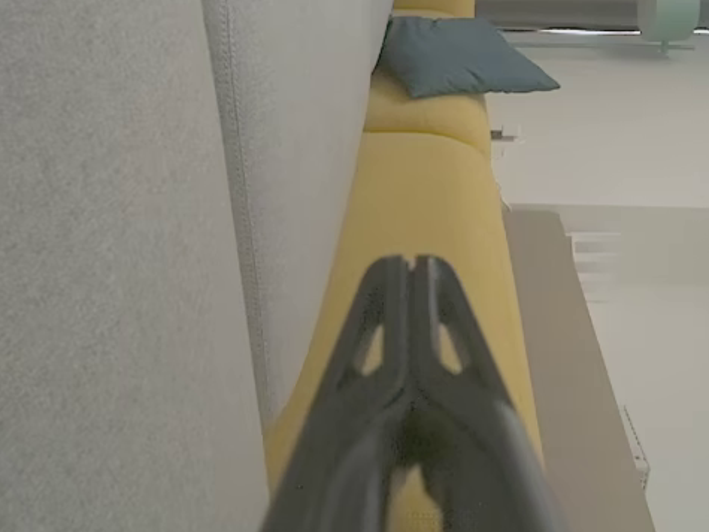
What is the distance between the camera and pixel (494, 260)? 134.1 cm
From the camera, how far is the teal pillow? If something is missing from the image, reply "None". 196.3 cm
